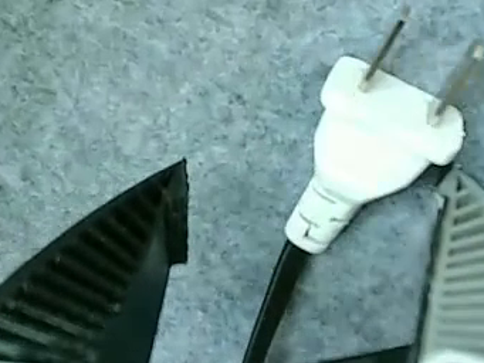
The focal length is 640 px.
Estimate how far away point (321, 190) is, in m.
0.121
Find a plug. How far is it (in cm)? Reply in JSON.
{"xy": [383, 129], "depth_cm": 11.3}
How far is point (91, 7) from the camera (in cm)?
12.7
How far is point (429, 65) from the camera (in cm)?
11.0
